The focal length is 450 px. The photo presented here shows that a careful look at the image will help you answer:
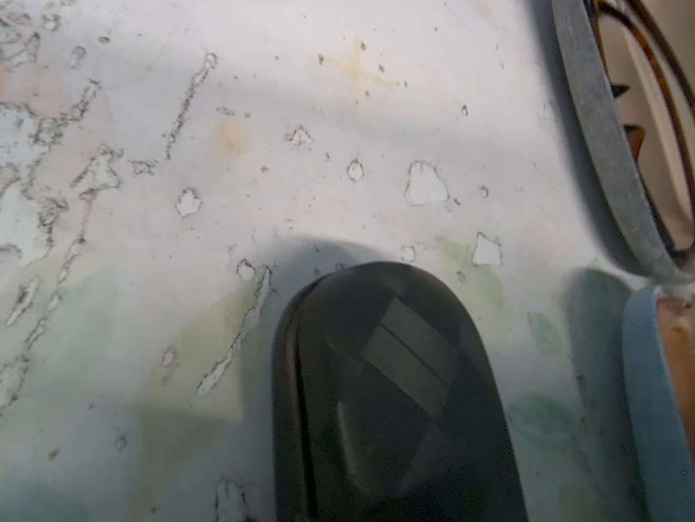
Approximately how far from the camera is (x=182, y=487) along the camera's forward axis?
10.8 cm

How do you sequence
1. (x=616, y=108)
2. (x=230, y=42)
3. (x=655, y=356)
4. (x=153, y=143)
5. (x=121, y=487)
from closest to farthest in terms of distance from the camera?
(x=121, y=487) → (x=153, y=143) → (x=230, y=42) → (x=655, y=356) → (x=616, y=108)

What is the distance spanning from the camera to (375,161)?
0.17 meters

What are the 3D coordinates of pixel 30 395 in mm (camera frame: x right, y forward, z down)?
(-74, 94, 29)

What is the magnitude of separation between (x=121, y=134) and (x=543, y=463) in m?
0.18

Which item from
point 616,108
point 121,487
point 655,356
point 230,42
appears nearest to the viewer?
point 121,487

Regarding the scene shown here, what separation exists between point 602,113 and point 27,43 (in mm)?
224

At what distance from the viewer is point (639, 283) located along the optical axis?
0.24 m

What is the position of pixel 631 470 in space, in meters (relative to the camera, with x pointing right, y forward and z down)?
(0.112, 0.203, 0.079)

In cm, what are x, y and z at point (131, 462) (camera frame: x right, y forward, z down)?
(-5.3, 10.3, 4.6)

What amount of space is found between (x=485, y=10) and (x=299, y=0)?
0.349ft

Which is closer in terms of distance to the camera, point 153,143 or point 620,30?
point 153,143

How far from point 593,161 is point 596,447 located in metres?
0.12

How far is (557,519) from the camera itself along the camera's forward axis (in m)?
0.17

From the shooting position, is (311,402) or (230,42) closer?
(311,402)

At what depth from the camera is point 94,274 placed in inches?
4.27

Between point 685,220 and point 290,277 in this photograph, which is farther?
point 685,220

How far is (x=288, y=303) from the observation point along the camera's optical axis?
13.4cm

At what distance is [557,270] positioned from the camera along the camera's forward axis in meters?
0.21

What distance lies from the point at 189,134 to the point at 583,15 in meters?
0.19

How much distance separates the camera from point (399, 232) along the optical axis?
16.8 cm

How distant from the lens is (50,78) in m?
0.11
